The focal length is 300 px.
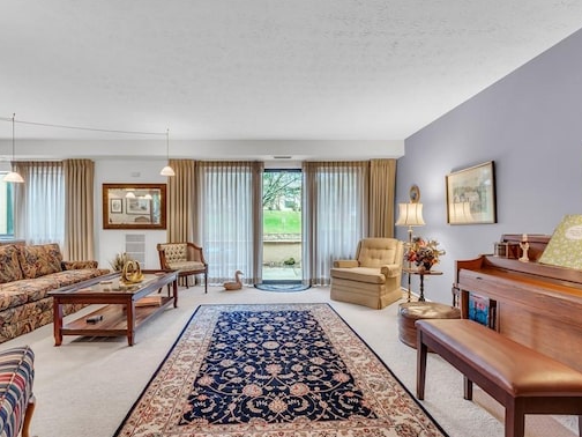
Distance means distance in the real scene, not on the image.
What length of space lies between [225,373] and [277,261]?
13.4 ft

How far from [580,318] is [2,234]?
8084mm

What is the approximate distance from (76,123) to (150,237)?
2.32 m

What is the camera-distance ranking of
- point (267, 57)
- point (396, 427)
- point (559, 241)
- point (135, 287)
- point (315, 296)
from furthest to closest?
point (315, 296), point (135, 287), point (267, 57), point (559, 241), point (396, 427)

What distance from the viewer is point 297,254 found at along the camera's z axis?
6.42m

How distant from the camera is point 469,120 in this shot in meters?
3.74

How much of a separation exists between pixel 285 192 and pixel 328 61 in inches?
140

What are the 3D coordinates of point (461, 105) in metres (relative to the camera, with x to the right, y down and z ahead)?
(2.08, -1.39, 3.88)

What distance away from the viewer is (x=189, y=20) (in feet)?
7.04

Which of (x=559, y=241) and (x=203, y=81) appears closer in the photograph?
(x=559, y=241)

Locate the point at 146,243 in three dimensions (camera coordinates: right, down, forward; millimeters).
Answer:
(-2819, 480, 5722)

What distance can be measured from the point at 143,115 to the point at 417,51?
337cm

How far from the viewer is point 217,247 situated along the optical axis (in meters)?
5.79

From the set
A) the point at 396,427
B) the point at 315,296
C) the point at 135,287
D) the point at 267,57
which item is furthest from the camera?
the point at 315,296

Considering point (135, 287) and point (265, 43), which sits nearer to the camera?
point (265, 43)

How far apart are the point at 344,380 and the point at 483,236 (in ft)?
7.62

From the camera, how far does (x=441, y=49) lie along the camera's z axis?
261 cm

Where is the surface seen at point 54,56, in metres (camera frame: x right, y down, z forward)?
(-2.06, -1.41, 2.54)

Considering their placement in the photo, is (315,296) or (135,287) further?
(315,296)

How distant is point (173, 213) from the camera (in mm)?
5640

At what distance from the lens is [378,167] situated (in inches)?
230

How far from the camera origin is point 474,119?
366 centimetres

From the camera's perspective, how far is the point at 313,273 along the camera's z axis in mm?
5825
